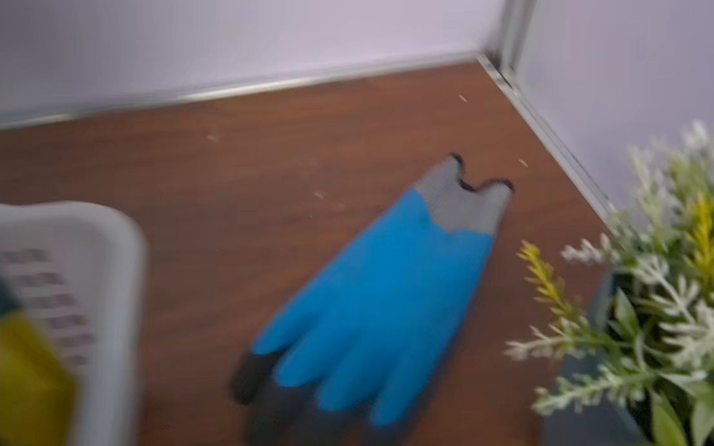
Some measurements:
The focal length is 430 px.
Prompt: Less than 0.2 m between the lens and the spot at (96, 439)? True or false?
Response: true

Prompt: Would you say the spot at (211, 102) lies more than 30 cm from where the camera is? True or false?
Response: true

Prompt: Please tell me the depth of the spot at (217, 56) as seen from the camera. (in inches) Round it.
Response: 18 in

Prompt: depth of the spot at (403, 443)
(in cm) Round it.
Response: 26 cm

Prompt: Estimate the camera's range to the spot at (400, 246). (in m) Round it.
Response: 0.33 m

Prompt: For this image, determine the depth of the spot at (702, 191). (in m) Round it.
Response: 0.15 m

